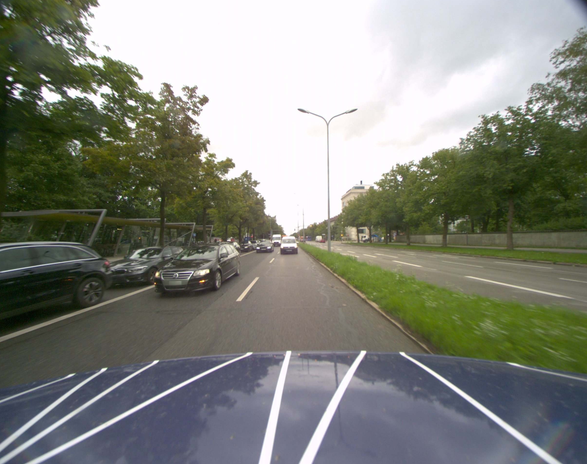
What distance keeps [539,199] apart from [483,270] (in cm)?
5078

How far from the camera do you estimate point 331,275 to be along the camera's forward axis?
915cm

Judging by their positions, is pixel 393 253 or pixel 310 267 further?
pixel 393 253

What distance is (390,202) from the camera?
34.6 metres

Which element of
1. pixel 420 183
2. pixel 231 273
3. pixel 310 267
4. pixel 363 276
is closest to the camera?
pixel 363 276

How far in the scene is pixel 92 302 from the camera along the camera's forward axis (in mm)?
5477

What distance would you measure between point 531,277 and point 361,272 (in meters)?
7.10

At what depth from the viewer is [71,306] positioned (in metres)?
4.94

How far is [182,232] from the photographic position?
35.6 meters

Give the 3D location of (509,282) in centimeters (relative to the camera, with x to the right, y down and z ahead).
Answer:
(776, 181, 800)

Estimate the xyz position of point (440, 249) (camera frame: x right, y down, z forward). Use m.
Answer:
(16.70, 2.05, 25.33)

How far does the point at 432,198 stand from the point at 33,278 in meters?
29.9

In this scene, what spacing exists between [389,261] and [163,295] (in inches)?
540

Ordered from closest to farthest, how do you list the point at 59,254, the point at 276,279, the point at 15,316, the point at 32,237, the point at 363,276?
the point at 15,316
the point at 59,254
the point at 363,276
the point at 276,279
the point at 32,237

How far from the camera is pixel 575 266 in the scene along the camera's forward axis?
1246cm

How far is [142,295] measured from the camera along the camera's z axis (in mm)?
7000

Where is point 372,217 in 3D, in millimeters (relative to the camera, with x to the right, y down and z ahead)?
(13762, -2478, 39108)

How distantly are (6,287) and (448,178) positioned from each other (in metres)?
30.6

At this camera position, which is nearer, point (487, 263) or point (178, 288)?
point (178, 288)

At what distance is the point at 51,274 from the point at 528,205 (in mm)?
54691

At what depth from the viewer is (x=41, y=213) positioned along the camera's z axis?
17.3 meters

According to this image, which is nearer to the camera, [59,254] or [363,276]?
[59,254]

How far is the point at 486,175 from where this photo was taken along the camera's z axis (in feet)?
59.2
